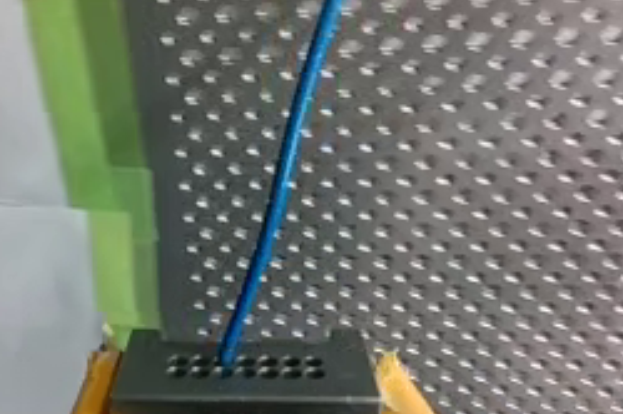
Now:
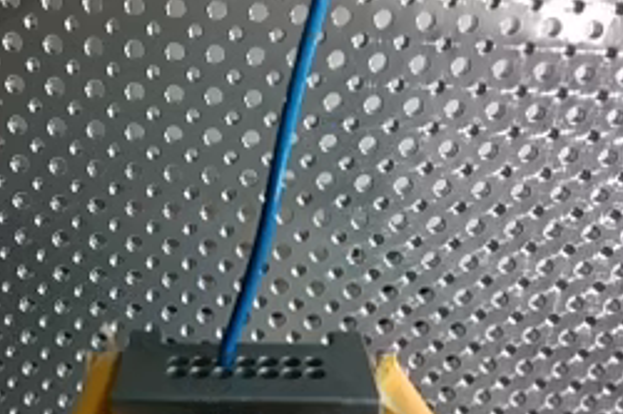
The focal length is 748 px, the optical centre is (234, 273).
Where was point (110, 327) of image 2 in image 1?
[360, 310]
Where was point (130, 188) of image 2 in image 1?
[383, 183]
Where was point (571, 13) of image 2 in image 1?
out of view
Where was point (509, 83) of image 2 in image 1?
out of view
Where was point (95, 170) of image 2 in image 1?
[348, 169]
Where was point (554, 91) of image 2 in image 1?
out of view
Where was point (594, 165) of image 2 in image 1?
out of view
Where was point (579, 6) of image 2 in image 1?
out of view
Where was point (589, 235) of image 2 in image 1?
out of view
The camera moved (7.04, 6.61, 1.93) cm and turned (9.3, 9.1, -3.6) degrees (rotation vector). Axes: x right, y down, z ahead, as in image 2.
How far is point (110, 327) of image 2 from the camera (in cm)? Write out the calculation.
Same point in image 1: (360, 310)
Lens distortion: small
Corrected for the turn = (360, 310) rotated by (-9.3, -9.1, 3.6) degrees = (235, 437)
Parallax in x = 235 - 110 = 125 px
Pixels from centre = 235 - 234 = 1 px
Depth = (focal length * move right - pixels from centre * move ahead) / parallax = (748 * 7.04 - 1 * 1.93) / 125 = (5265.92 - 1.93) / 125 = 5263.99 / 125 = 42.1 cm
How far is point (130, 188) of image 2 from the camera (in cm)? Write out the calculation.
Same point in image 1: (383, 183)
Lens distortion: small
Corrected for the turn = (383, 183) rotated by (-9.3, -9.1, 3.6) degrees = (263, 311)
Parallax in x = 263 - 130 = 133 px
Pixels from centre = 263 - 234 = 29 px
Depth = (focal length * move right - pixels from centre * move ahead) / parallax = (748 * 7.04 - 29 * 1.93) / 133 = (5265.92 - 55.97) / 133 = 5209.95 / 133 = 39.2 cm
